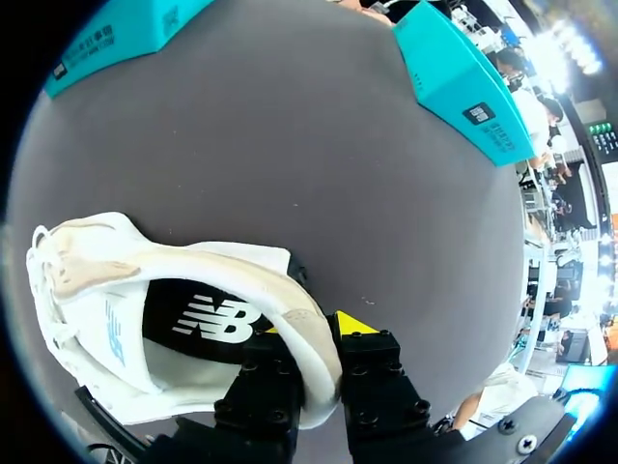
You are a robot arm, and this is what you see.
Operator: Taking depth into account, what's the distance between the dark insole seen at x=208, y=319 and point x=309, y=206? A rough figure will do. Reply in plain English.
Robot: Looks like 126 millimetres.
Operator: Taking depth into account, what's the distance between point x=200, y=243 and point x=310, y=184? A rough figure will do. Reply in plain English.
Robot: Looks like 109 millimetres.
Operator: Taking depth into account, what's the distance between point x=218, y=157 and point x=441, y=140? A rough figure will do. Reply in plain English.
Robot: Looks like 331 millimetres.
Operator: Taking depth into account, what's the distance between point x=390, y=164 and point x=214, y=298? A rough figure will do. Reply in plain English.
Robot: Looks like 223 millimetres.
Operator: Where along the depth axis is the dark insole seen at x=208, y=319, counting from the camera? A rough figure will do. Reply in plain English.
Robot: It's about 114 millimetres away.
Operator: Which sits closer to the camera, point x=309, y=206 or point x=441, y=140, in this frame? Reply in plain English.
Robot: Closer: point x=309, y=206
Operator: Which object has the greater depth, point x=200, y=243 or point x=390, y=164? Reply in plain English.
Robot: Probably point x=390, y=164.
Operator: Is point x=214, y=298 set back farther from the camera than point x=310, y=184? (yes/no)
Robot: No
